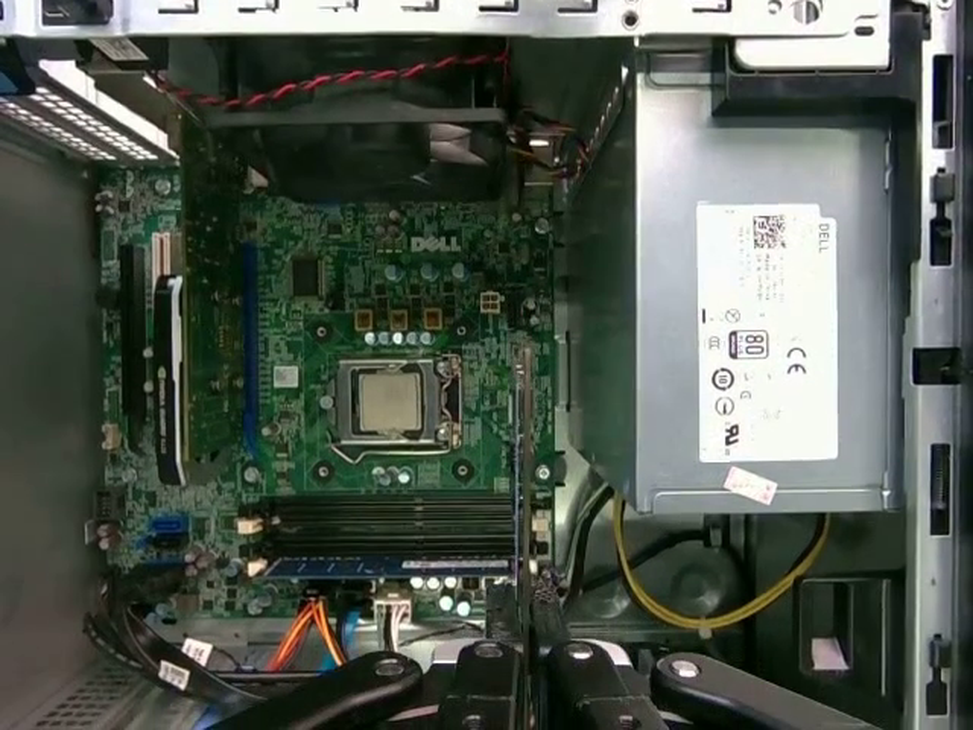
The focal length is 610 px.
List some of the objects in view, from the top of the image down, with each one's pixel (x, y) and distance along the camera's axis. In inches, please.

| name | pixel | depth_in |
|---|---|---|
| black cooling fan | [394, 117] | 7.1 |
| green motherboard | [336, 283] | 12.8 |
| green expansion card | [297, 396] | 12.8 |
| yellow cable | [782, 586] | 9.9 |
| orange wire | [295, 631] | 11.4 |

